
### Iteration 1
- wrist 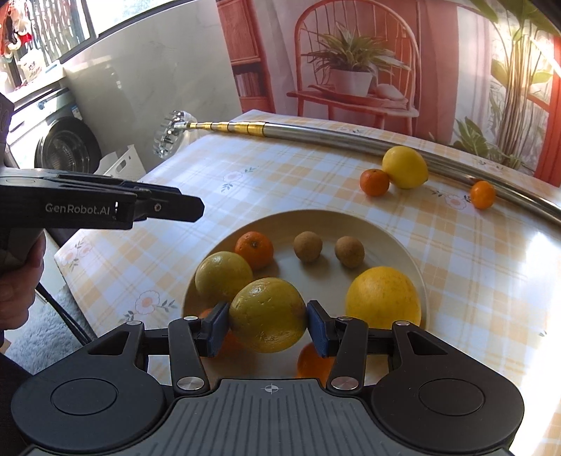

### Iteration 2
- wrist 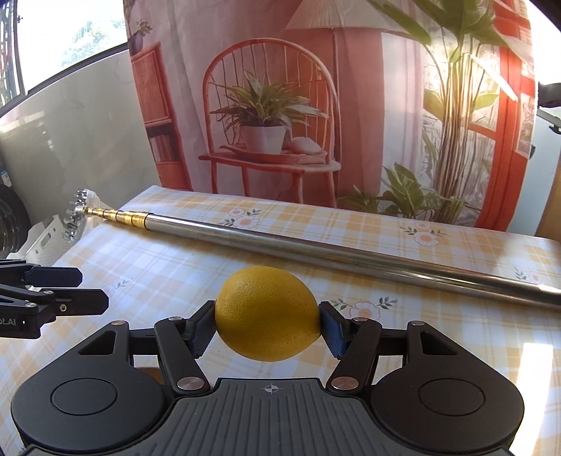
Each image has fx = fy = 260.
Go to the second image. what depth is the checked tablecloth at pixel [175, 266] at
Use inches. 13.3 inches
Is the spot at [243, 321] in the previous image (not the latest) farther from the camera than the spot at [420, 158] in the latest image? No
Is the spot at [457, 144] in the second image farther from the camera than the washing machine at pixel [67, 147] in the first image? No
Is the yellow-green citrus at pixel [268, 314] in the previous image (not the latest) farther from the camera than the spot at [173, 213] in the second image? No
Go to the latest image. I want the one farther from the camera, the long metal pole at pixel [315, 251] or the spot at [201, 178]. The spot at [201, 178]
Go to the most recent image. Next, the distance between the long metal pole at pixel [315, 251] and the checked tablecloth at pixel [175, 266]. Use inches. 7.3 inches
